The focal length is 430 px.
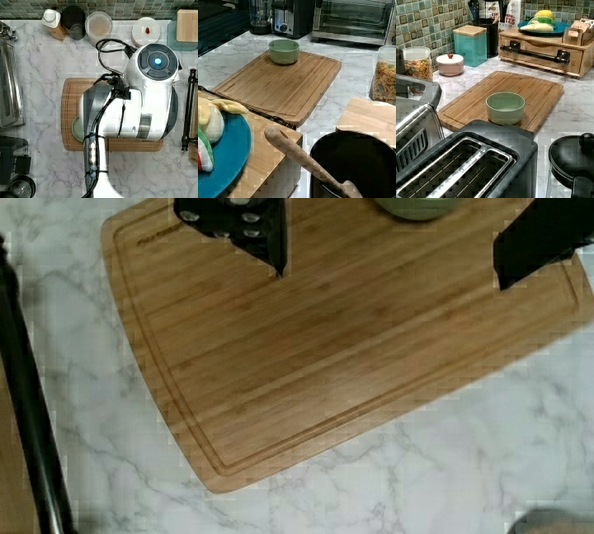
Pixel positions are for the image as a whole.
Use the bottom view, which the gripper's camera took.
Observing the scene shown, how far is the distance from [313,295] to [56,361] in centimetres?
25.8

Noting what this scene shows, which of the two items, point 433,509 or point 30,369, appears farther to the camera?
point 433,509

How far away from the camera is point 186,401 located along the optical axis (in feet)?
1.30

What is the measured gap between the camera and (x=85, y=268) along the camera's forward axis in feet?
1.42

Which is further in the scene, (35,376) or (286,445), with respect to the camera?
(286,445)

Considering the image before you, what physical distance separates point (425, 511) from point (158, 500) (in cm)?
24.4

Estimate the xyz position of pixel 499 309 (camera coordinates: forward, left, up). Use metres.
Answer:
(0.406, -0.183, 0.049)

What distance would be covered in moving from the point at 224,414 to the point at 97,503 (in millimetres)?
145

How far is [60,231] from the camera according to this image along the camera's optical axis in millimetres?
438

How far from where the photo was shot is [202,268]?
1.362ft

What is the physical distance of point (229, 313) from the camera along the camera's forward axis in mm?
408

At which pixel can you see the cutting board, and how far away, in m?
(316,352), 0.402 m

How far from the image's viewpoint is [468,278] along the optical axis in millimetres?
408

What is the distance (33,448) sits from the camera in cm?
32.0

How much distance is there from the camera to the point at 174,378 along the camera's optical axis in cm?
40.0

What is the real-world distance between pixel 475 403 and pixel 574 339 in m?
0.11

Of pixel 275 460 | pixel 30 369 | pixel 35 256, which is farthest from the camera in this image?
pixel 35 256

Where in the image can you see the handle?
[28, 406]

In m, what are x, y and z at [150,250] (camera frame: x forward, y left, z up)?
(0.419, 0.148, 0.107)
